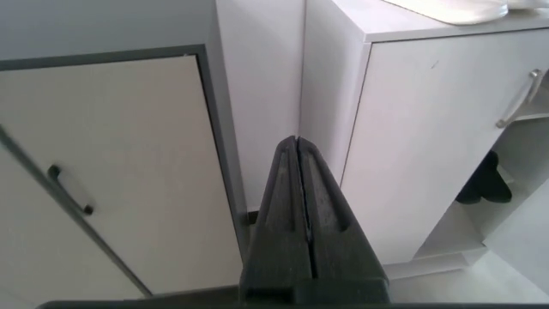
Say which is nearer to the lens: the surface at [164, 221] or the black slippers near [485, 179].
The surface at [164, 221].
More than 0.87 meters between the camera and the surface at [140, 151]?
No.
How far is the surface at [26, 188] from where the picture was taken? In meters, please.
0.396 meters.
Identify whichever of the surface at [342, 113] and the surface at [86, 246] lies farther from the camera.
The surface at [86, 246].
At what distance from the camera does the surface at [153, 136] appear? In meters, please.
0.375 meters.
